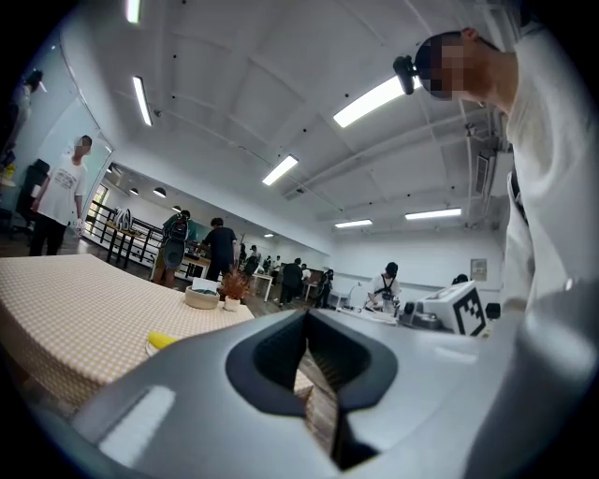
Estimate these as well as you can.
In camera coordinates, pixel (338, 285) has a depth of 17.3 feet.
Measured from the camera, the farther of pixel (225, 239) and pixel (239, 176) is pixel (239, 176).
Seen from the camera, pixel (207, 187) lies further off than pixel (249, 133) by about 1.9 feet.
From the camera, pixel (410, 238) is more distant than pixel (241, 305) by 9.7 feet.
